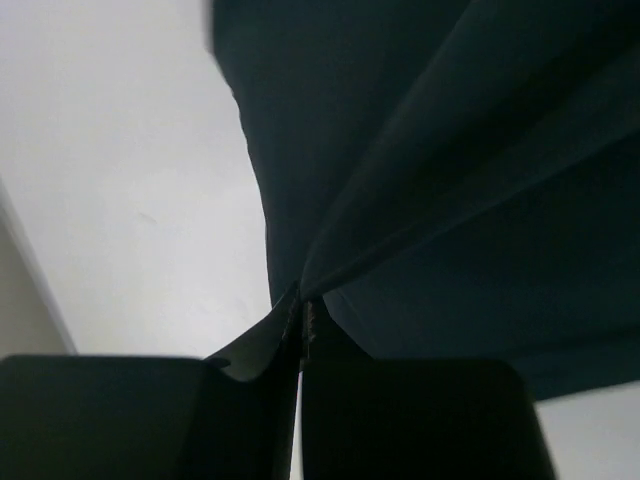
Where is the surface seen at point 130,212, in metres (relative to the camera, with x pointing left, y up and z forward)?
(0.152, 0.023, 0.311)

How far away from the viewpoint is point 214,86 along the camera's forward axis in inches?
9.88

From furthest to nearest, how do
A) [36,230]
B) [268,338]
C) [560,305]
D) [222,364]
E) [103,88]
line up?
[36,230] > [103,88] > [560,305] > [268,338] > [222,364]

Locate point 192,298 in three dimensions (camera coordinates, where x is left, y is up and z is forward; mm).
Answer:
(105, -46, 319)

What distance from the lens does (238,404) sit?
0.046 metres

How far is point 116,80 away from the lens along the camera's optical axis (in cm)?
27.4

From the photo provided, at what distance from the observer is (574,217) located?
18.2 centimetres

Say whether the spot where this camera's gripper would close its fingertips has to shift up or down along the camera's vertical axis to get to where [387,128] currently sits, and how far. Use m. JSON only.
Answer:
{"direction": "up", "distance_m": 0.076}

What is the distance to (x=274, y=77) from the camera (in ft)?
0.728

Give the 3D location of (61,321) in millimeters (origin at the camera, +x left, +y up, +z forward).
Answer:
(265, -82, 396)

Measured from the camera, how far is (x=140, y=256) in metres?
0.323

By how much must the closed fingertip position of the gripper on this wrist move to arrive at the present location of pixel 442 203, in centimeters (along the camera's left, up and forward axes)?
(-6.6, 3.5, 4.2)

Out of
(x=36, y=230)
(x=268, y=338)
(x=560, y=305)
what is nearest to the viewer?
(x=268, y=338)

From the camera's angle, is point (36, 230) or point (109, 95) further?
point (36, 230)

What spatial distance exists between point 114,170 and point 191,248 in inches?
3.37

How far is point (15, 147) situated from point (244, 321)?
247 millimetres

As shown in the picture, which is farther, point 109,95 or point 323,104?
point 109,95

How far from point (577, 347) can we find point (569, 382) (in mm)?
33

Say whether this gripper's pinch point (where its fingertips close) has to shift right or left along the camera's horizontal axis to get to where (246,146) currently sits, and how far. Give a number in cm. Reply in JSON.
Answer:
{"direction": "left", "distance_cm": 4.2}

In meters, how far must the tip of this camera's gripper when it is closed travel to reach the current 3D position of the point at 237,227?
0.145

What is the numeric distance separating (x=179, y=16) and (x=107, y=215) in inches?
6.57

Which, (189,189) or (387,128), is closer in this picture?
(387,128)

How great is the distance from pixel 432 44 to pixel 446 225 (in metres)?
0.088

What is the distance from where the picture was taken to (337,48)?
20.3 centimetres

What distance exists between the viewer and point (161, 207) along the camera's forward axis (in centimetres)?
29.8

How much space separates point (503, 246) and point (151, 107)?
0.243 meters

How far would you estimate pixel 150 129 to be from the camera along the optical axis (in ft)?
0.912
